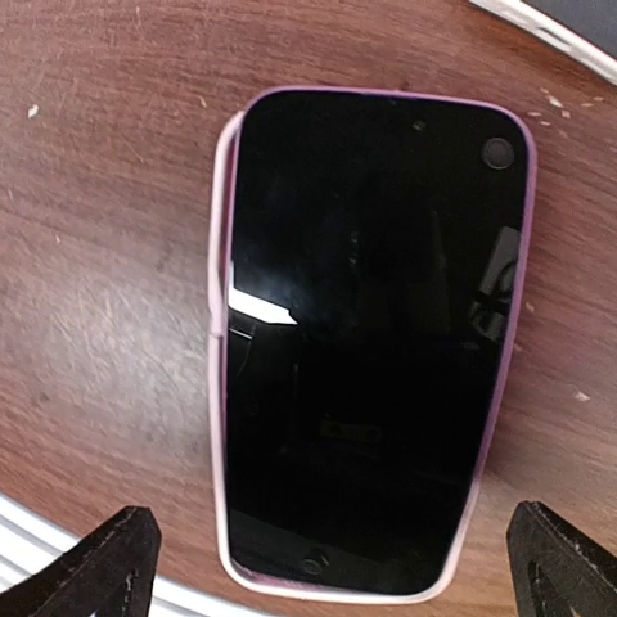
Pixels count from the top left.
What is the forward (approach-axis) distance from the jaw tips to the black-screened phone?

~29 mm

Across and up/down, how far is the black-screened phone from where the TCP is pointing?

Right 8 mm; up 39 mm

